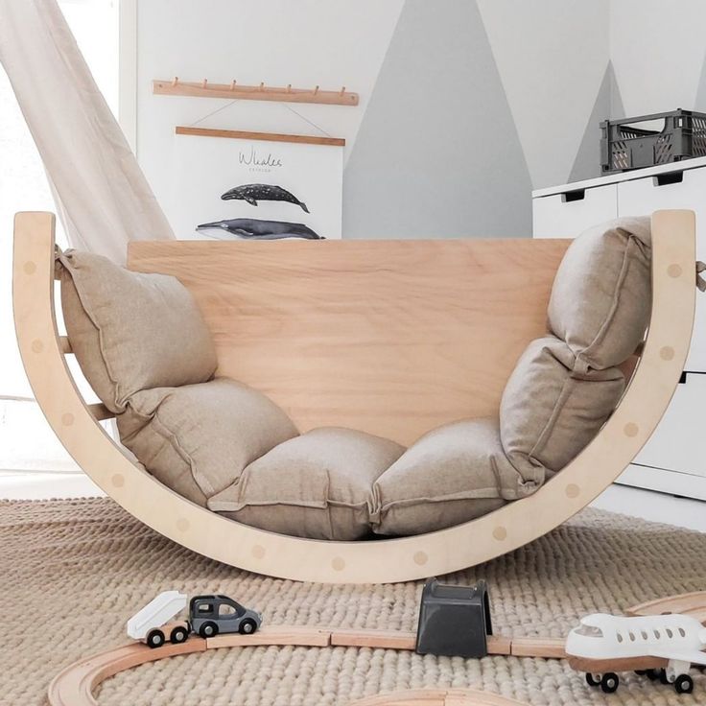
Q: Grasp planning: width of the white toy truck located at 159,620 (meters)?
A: ~0.08 meters
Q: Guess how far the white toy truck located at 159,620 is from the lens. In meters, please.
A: ~1.75 meters
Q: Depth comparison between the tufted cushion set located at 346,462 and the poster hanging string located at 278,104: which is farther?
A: The poster hanging string
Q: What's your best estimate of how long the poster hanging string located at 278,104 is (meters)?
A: ~0.37 meters
